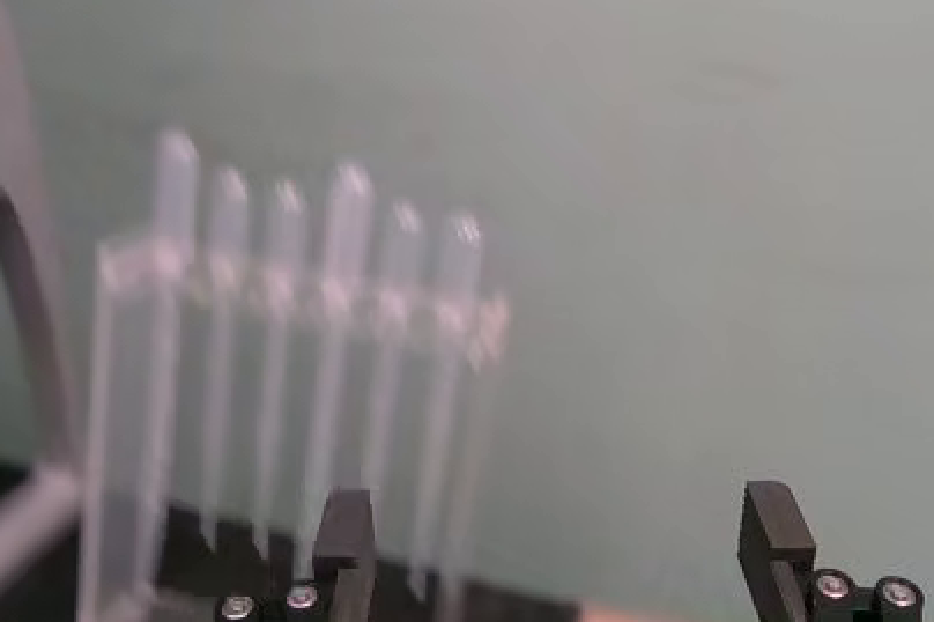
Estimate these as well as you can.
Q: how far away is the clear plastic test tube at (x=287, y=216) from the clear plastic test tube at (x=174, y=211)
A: 4.9cm
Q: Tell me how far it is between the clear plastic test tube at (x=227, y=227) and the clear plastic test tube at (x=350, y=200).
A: 5.2cm
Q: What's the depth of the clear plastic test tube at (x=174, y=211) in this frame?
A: 36.1cm
